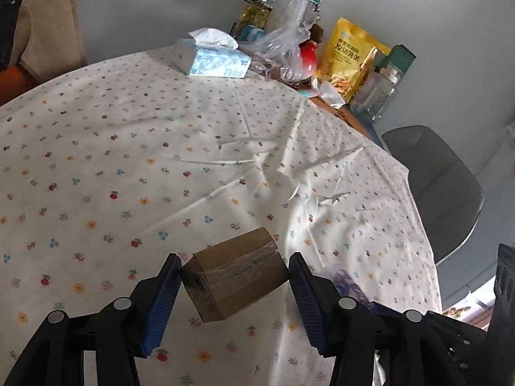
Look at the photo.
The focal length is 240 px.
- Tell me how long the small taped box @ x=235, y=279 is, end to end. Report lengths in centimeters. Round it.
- 5cm.
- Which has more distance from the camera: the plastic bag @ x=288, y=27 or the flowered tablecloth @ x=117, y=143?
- The plastic bag.
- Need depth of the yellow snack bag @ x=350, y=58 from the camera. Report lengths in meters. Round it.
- 0.62m.
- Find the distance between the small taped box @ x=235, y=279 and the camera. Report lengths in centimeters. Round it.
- 10cm.
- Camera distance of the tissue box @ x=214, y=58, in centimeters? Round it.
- 39cm.
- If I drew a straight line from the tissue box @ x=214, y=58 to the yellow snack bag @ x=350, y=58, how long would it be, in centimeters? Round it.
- 52cm.
